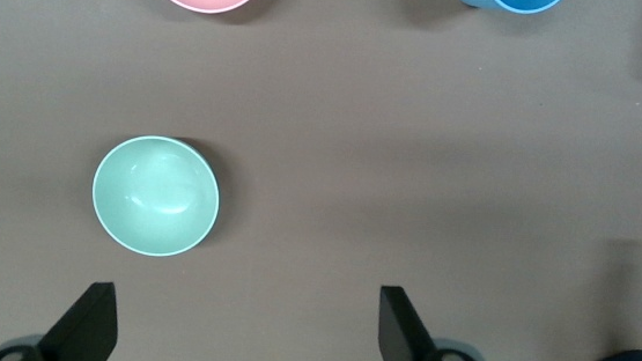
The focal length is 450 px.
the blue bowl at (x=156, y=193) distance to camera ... 52 centimetres.
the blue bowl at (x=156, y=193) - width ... 13 centimetres.
